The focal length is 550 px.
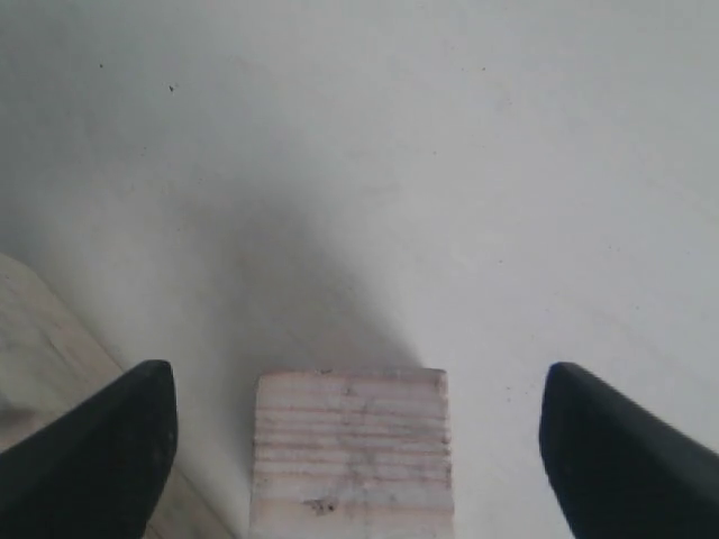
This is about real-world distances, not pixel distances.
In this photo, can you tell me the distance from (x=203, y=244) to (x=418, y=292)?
0.084 metres

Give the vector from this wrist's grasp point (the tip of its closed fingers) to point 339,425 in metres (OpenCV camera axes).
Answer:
(-0.004, 0.013, 0.020)

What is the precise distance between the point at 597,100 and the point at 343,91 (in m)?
0.099

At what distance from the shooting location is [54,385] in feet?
0.483

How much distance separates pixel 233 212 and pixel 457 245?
0.285 feet

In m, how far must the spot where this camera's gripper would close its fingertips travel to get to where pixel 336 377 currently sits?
0.025

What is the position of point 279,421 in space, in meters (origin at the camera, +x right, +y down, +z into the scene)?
(-0.020, 0.044, 0.142)

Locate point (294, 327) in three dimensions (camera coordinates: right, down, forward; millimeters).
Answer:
(-23, 28, 199)

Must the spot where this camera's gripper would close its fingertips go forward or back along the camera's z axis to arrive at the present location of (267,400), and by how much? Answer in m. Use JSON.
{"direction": "forward", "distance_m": 0.024}

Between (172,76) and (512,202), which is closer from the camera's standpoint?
(512,202)

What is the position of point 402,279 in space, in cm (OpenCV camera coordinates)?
(1.6, 1.1, 20.1)

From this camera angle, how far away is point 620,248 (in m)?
0.198

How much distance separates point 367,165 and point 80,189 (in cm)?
11.6

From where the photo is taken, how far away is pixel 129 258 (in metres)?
0.213

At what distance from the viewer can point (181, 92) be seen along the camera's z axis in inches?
9.17

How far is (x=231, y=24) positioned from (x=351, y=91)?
6.3 cm

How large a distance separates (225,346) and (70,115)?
0.122 metres

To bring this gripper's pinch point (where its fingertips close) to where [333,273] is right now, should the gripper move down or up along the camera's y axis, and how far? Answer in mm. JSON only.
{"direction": "up", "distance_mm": 23}

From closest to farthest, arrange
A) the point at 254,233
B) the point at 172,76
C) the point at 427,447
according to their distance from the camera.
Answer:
1. the point at 427,447
2. the point at 254,233
3. the point at 172,76

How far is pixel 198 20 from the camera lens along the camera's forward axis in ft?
0.798

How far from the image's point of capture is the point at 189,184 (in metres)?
0.220

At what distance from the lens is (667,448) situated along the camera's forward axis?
83mm

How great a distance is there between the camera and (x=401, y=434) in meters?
0.138

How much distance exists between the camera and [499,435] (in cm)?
18.3

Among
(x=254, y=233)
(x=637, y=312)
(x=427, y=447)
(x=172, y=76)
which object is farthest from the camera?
(x=172, y=76)

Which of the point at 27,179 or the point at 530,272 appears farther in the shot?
the point at 27,179

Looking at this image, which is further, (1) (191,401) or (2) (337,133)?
(2) (337,133)
